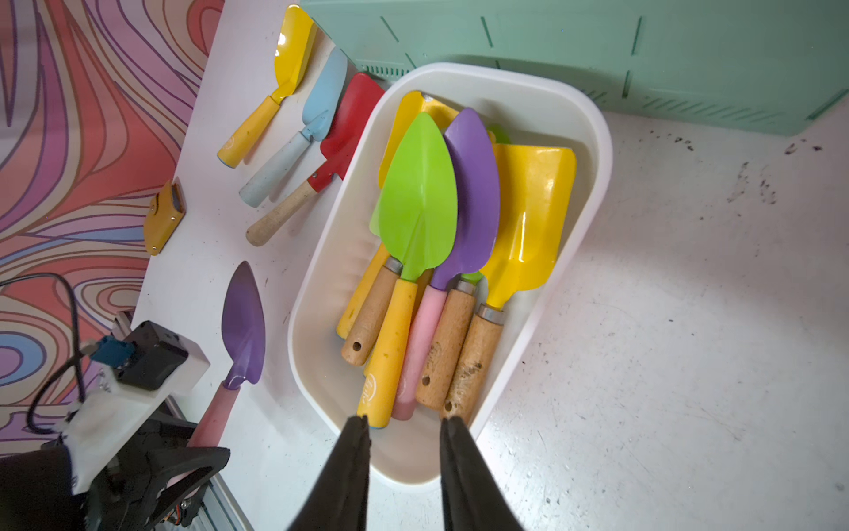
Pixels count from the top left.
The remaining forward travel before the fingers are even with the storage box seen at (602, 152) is 4 inches.
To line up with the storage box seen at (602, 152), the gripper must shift right.
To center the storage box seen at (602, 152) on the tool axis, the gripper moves 4 inches right and 3 inches up.
